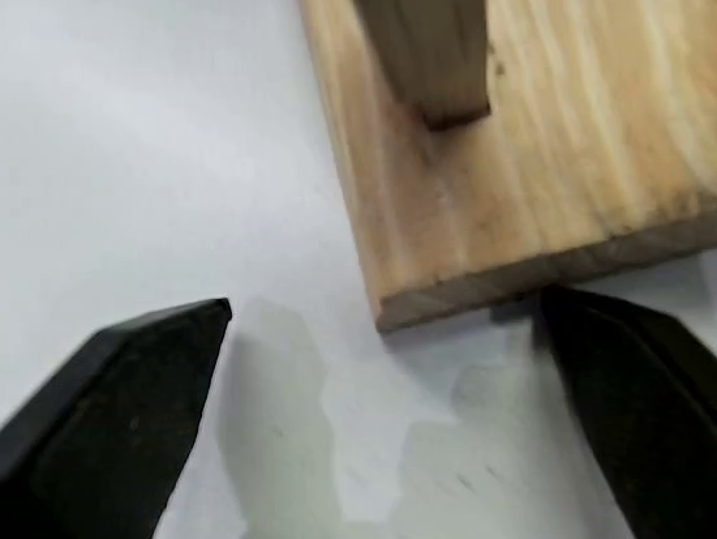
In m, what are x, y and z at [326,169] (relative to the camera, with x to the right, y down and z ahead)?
(-0.009, -0.029, 0.114)

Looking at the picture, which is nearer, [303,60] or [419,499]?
[419,499]

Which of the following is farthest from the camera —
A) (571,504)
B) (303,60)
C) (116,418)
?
(303,60)

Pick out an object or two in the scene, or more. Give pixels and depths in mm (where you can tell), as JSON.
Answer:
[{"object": "seat board", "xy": [552, 152], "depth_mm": 77}, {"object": "leg", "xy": [428, 35]}]

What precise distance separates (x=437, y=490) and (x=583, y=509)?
1.24 inches

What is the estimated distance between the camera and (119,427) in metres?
0.060

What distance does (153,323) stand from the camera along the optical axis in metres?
0.070

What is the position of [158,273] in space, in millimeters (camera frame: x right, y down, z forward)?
(-57, 1, 113)

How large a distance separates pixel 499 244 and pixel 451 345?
0.033m

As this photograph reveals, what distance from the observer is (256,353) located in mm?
104

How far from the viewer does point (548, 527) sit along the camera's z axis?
3.30 inches

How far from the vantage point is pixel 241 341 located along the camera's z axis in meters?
0.105

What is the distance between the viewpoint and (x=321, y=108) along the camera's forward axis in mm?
120

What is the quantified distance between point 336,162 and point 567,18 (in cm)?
5.5

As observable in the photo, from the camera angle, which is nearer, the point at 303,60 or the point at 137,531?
the point at 137,531

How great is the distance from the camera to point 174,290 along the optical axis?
4.37 inches

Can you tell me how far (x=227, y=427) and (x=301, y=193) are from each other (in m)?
0.066

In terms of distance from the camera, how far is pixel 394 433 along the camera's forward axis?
0.309ft
